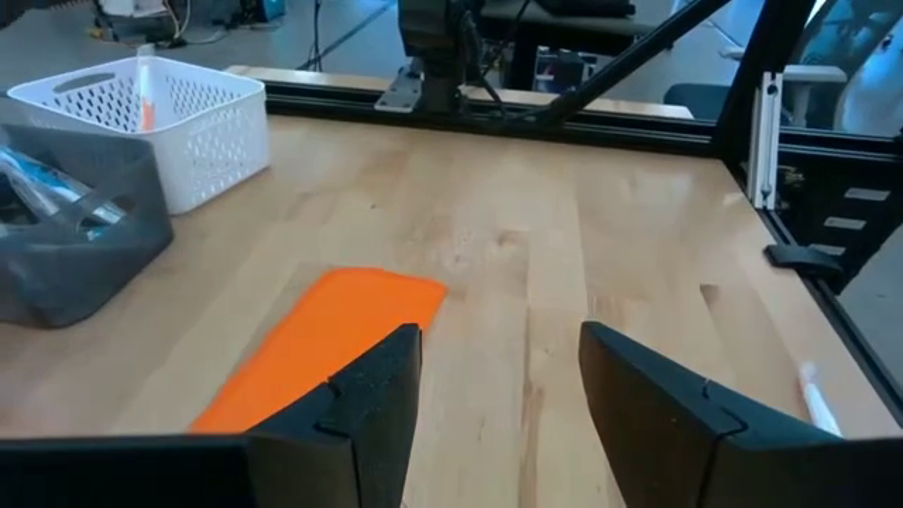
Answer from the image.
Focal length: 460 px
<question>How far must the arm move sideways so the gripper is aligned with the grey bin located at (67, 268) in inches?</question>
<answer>Left by 10.4 inches</answer>
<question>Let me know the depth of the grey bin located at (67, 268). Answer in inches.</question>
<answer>Around 11.7 inches</answer>
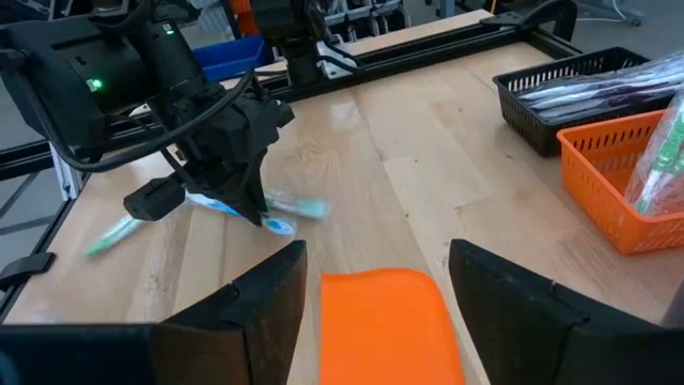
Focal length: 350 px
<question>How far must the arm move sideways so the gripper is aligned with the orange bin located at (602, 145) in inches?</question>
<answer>Right by 8.9 inches</answer>
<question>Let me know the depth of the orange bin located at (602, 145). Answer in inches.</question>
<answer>Around 12.3 inches</answer>
